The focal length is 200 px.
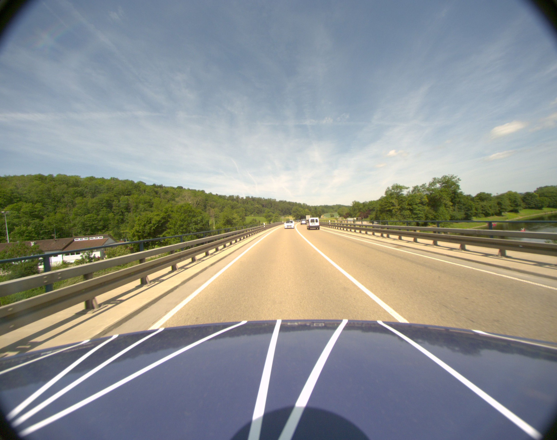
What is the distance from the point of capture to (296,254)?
9346 mm

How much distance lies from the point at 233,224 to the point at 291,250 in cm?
6135

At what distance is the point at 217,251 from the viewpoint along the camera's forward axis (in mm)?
10030

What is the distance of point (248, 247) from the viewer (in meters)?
12.7

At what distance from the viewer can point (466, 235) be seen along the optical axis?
7.14 metres

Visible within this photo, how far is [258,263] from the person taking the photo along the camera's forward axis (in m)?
7.69

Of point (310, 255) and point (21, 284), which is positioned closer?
point (310, 255)

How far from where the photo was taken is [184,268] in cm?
709

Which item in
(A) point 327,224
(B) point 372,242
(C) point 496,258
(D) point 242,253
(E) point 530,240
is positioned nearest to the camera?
(E) point 530,240

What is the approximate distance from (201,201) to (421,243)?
7062cm

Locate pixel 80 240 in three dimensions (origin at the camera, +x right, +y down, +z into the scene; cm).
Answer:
(-5854, 537, 5760)

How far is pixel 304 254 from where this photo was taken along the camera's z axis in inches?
369

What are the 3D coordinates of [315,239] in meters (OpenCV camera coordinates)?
(3.00, 1.40, 16.15)

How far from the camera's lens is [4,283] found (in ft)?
115

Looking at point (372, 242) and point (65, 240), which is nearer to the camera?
point (372, 242)

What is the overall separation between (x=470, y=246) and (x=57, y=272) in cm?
5970

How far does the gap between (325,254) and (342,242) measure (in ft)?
16.9

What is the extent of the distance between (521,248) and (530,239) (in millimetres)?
341

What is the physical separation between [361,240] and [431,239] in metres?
5.54

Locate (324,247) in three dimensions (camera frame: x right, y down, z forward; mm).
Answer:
(2549, 1465, 11157)

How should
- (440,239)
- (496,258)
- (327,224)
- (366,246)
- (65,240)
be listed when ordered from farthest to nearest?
(65,240) → (327,224) → (366,246) → (440,239) → (496,258)

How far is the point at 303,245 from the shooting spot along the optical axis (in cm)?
1258

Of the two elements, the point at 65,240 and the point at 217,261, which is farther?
the point at 65,240
